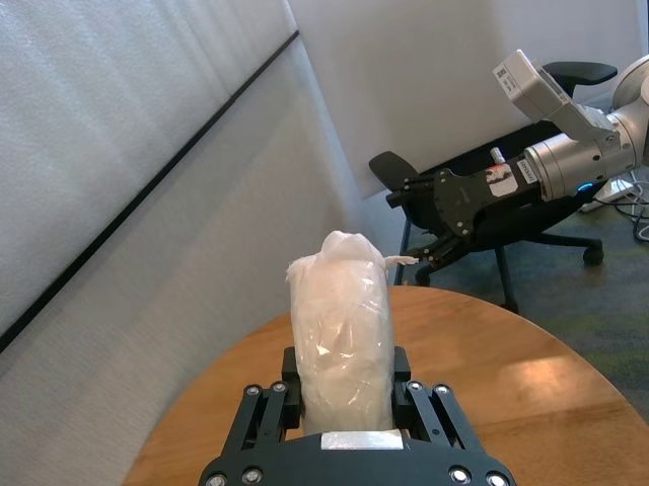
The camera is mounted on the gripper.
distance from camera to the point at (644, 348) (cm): 103.0
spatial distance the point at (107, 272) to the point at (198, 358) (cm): 21.3
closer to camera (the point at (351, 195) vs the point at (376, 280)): point at (376, 280)
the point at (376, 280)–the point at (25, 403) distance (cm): 46.9
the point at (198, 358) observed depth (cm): 66.3
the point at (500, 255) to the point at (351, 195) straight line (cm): 52.0
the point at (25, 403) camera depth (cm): 43.7
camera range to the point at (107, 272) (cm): 54.0
